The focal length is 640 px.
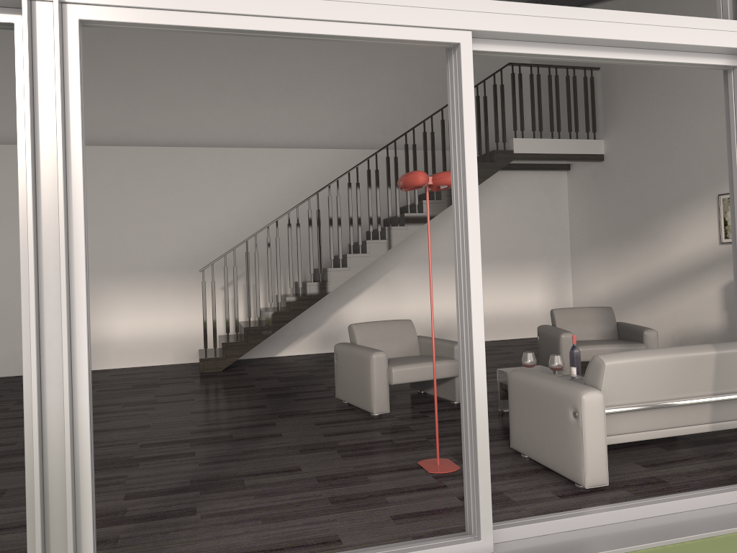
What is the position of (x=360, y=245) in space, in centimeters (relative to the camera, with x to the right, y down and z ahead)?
(-10, -9, 852)

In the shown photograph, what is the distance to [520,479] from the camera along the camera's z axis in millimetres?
3598

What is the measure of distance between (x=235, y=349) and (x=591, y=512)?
5.78 meters

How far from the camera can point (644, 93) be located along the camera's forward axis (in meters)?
8.67

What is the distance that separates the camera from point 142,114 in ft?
31.9

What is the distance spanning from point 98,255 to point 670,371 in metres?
7.33

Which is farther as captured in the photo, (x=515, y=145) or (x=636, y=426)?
(x=515, y=145)

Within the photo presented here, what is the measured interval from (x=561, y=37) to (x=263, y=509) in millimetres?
2722

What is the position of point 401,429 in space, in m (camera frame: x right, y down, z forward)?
(0.25, 1.34, 4.80)

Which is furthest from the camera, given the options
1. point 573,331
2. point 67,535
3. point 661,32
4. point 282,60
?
point 282,60

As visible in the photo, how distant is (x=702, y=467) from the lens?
3.69m

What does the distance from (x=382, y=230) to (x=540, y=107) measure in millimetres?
2986

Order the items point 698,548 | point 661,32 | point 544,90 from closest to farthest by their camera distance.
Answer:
point 698,548 → point 661,32 → point 544,90

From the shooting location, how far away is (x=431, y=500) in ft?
10.9

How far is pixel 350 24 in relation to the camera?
8.44 ft

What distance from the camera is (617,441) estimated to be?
3.54 meters

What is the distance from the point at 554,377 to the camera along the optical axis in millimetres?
3721

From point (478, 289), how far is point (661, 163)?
6.77m

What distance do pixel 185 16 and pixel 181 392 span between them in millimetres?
4997

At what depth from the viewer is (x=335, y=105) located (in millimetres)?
10533

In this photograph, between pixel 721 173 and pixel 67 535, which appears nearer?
pixel 67 535

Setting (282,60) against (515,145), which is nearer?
(515,145)

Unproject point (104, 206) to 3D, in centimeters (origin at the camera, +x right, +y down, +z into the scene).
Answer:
(-355, -61, 859)
